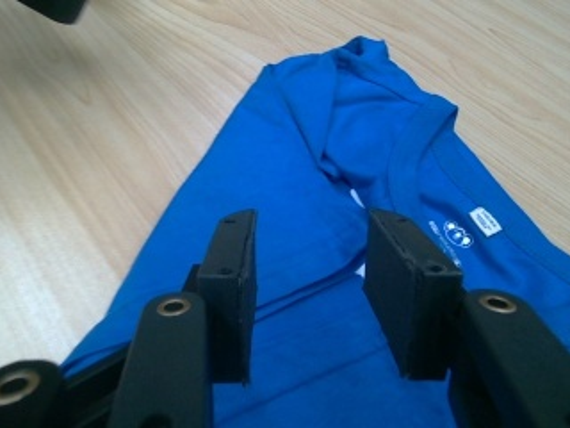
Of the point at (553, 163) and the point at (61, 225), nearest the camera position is the point at (61, 225).
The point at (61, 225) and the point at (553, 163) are 0.286 m apart.
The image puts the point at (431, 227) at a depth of 0.201 m.
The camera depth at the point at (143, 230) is 0.194 m.
